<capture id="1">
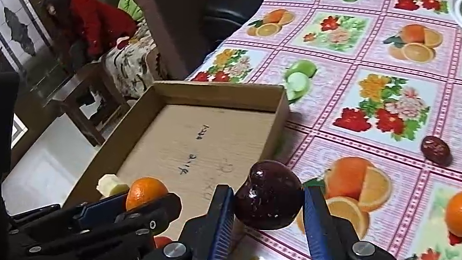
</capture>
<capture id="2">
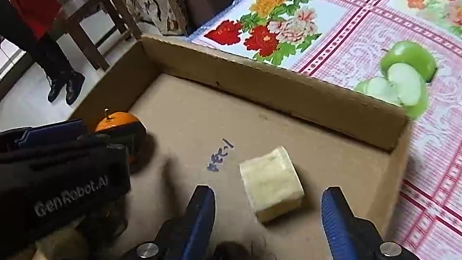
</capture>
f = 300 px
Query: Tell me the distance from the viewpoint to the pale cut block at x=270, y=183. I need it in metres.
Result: I'd say 0.140 m.
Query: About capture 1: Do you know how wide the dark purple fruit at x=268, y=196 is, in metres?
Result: Just about 0.027 m.
